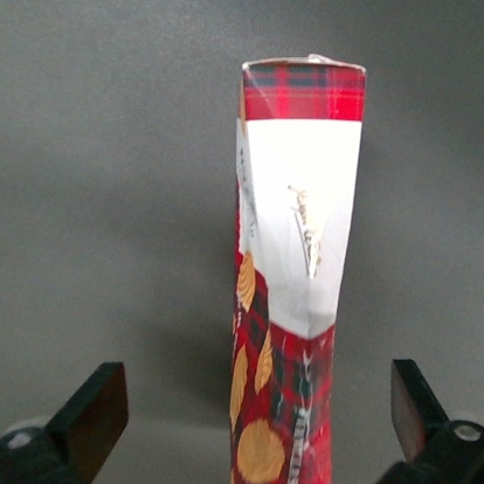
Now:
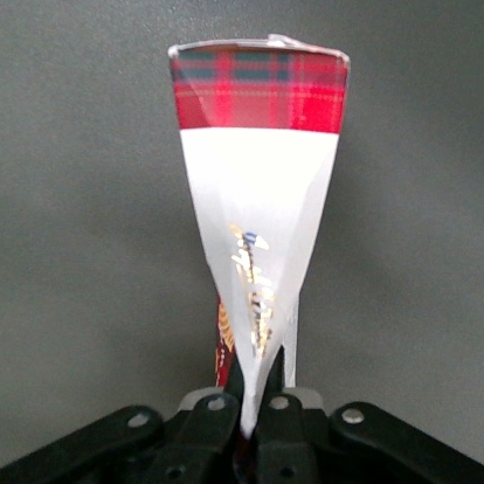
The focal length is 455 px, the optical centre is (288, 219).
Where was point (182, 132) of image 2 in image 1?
[250, 123]
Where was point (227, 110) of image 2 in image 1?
[285, 107]
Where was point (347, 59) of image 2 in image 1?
[364, 70]
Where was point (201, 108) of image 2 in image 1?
[267, 105]
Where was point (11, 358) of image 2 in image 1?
[75, 317]
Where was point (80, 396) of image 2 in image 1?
[131, 352]
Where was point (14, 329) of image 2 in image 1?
[79, 292]
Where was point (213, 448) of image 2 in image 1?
on the gripper
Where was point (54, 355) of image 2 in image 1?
[111, 316]
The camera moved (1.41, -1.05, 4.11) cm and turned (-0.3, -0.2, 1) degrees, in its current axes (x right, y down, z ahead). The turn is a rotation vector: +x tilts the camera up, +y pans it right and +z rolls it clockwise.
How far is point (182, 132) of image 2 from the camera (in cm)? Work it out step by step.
Match in image 1: (250, 123)
Lens distortion: small
With the camera's turn undone = (250, 123) rotated by (0.3, 0.2, -1) degrees = (250, 121)
Disparity in x = 250 - 182 = 68 px
Pixels from centre = 250 - 288 = -38 px
Depth = (focal length × move right - pixels from centre × move ahead) / disparity = (455 × 1.41 - (-38) × 4.11) / 68 = (641.55 - (-156.18)) / 68 = 797.73 / 68 = 11.7 cm
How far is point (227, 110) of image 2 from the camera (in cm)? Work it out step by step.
Match in image 1: (285, 107)
Lens distortion: small
With the camera's turn undone = (285, 107) rotated by (0.3, 0.2, -1) degrees = (285, 105)
Disparity in x = 285 - 227 = 58 px
Pixels from centre = 285 - 288 = -3 px
Depth = (focal length × move right - pixels from centre × move ahead) / disparity = (455 × 1.41 - (-3) × 4.11) / 58 = (641.55 - (-12.33)) / 58 = 653.88 / 58 = 11.3 cm
